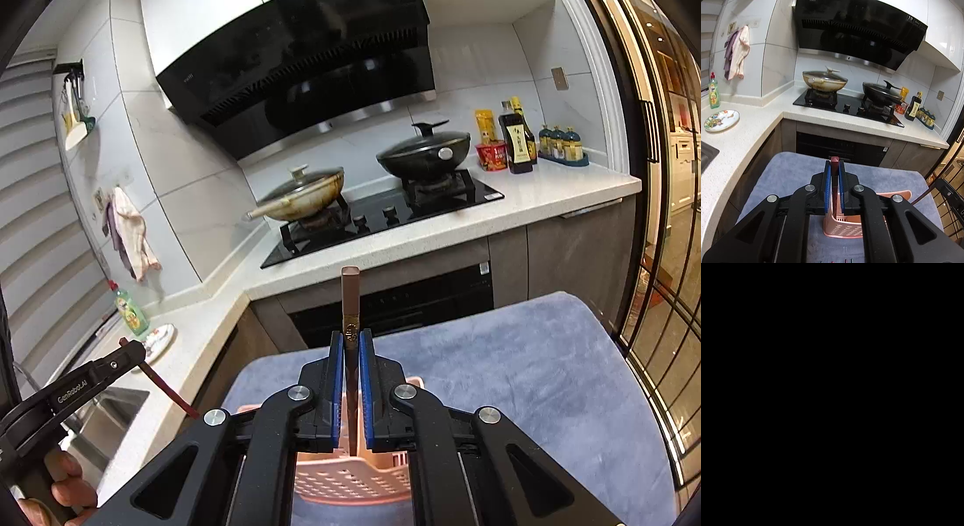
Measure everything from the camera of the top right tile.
Operator: Which of the two, the stove @ (848, 107) or the cloth-covered worktop @ (793, 176), is further from the camera?
[1] the stove [2] the cloth-covered worktop
Robot: 1
Operator: is the basket @ (844, 229) more distant from the lens than the surface at (879, 119)
[1] Yes [2] No
Robot: 2
Operator: How far does the camera sit from the surface at (829, 75)?
[1] 330 cm [2] 157 cm [3] 36 cm [4] 75 cm
Robot: 4
Operator: Under 40 cm from the camera, the surface at (857, 150)?
[1] Yes [2] No
Robot: 2
Operator: What's nearer the camera in this picture, the surface at (929, 57) or the surface at (756, 181)?
[1] the surface at (756, 181) [2] the surface at (929, 57)
Robot: 1
Operator: Need depth of the surface at (932, 74) from the camera.
[1] 95 cm [2] 157 cm [3] 58 cm
Robot: 1
Operator: Tell me how far into the scene the surface at (847, 70) sits, measured from the camera.
[1] 103 cm [2] 56 cm
Robot: 1
Operator: Give the 3D distance separating the stove @ (848, 107) and the cloth-covered worktop @ (793, 176).
[1] 19 cm [2] 54 cm [3] 32 cm [4] 90 cm
Robot: 2
